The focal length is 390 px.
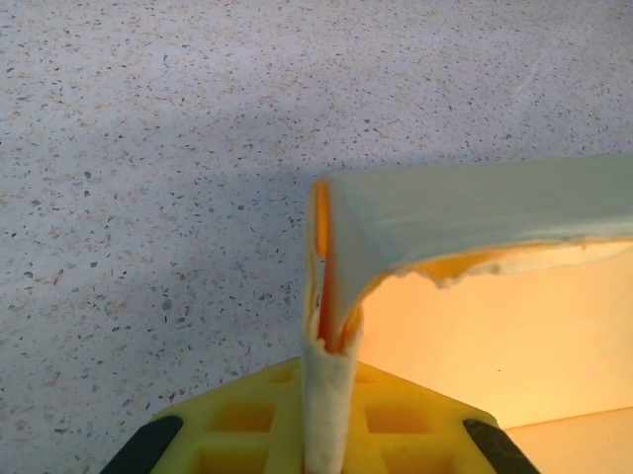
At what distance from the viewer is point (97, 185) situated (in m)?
0.195

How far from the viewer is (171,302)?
0.173 metres

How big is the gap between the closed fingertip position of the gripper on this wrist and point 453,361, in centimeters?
7.1

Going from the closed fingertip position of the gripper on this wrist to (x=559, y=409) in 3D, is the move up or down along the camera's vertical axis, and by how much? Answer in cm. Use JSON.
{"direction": "down", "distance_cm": 3.9}

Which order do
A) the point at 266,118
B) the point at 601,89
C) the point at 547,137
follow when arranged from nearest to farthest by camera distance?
1. the point at 266,118
2. the point at 547,137
3. the point at 601,89

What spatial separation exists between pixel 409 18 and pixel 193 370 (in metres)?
0.334

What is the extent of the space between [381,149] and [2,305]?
0.212m

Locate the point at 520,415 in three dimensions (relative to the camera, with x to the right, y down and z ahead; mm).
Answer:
(85, 74, 158)

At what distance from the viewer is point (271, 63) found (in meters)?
0.270

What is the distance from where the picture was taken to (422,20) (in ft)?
1.116

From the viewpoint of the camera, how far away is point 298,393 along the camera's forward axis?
0.229 ft

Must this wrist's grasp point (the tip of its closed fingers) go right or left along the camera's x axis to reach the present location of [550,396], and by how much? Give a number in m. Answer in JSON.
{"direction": "right", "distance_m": 0.096}

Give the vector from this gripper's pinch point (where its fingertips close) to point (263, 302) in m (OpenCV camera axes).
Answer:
(-0.026, -0.003, 0.089)

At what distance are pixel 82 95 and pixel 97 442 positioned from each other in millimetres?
187

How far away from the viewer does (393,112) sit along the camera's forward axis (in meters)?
0.269

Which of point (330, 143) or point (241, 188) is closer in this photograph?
point (241, 188)

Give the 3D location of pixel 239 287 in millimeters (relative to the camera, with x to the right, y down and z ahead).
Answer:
(-36, 24, 183)

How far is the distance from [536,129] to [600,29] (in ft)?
0.718

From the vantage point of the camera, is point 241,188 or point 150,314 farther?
point 241,188

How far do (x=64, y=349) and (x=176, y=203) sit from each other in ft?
0.270

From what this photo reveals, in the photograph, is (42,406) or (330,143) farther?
(330,143)

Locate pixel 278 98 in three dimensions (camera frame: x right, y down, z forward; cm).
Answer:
(-2.5, -9.1, 25.3)

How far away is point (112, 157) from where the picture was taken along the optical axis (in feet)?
0.673

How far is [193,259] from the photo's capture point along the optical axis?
186mm

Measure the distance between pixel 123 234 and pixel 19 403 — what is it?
0.078 meters

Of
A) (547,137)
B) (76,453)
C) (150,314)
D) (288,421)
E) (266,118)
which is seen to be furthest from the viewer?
(547,137)

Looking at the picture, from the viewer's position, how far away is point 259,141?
0.231 m
